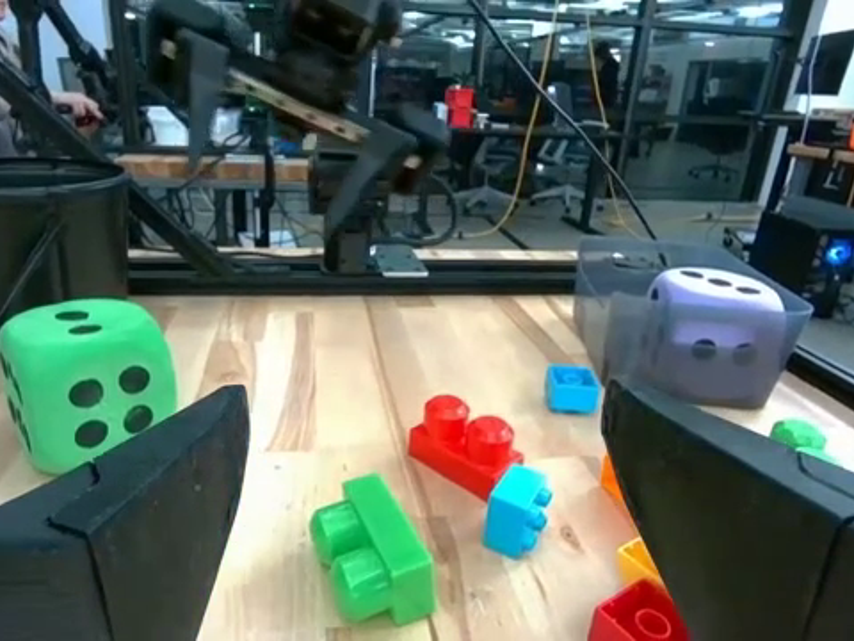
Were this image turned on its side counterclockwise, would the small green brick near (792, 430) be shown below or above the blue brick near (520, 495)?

above

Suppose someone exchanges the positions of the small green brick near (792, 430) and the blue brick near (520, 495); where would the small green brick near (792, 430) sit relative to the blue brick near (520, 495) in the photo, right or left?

left

